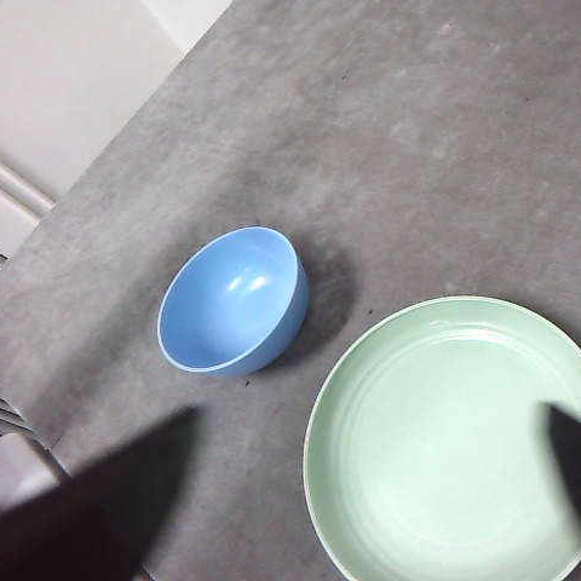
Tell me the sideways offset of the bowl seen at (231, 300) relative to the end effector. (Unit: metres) left by 0.129
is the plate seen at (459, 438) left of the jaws no
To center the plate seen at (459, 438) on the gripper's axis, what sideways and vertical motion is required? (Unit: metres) right by 0.056; down by 0.147
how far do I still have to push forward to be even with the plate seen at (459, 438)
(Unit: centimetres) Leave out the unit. 19.2
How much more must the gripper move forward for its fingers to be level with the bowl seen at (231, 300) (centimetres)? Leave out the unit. 36.0
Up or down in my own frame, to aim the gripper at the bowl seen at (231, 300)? down
